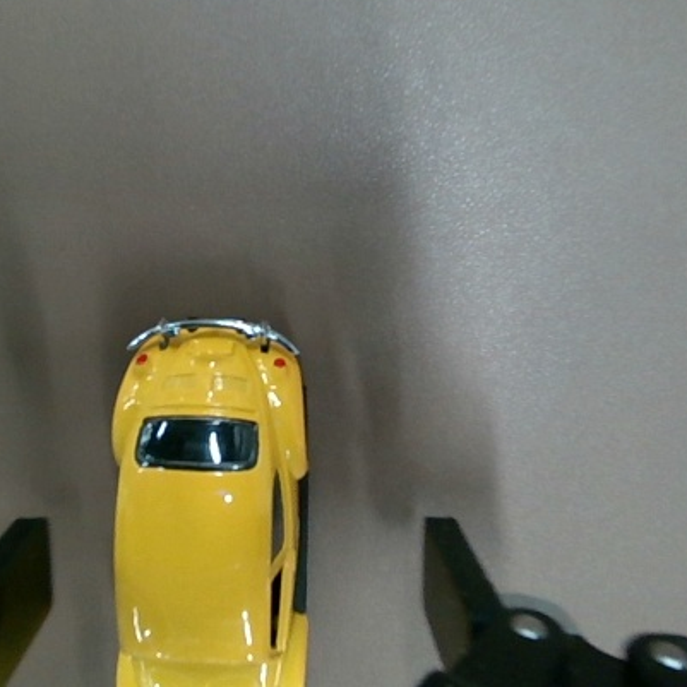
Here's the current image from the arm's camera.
Q1. What two moves in the plane perpendicular to the gripper's axis would put the TCP in line with the car at pixel (x=211, y=523) (mm)? Format: JSON Count right and up as positive.
A1. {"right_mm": -4, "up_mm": 15}

